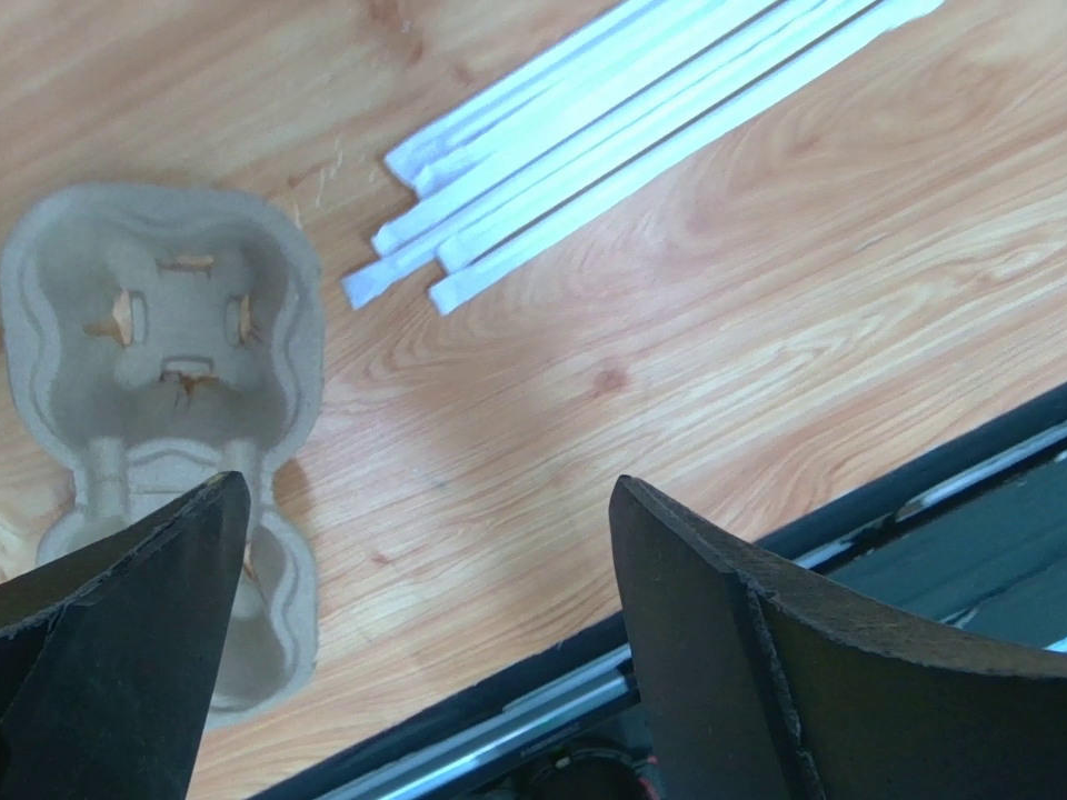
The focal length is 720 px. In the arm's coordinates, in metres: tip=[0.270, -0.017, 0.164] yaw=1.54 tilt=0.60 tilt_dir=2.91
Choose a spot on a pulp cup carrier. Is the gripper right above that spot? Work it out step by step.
Pulp cup carrier: pixel (158, 332)
Going straight down, the gripper lands at: (380, 344)
Error right in the image ≈ -0.088 m
Error up in the image ≈ 0.007 m
Image right, in the arm's axes = (cos(yaw), sin(yaw)) = (cos(1.54), sin(1.54)) = (0.031, 1.000)
Image up, in the arm's axes = (-sin(yaw), cos(yaw)) = (-1.000, 0.031)
Move = error right · image right + error up · image up = -0.088 · (0.031, 1.000) + 0.007 · (-1.000, 0.031) = (-0.010, -0.088) m
Goal = tip + move = (0.270, -0.017) + (-0.010, -0.088) = (0.260, -0.105) m
Length of the move = √((-0.010)² + (-0.088)²) = 0.089 m
Lined up (within 0.02 m)? 0.089 ≥ 0.02, so no
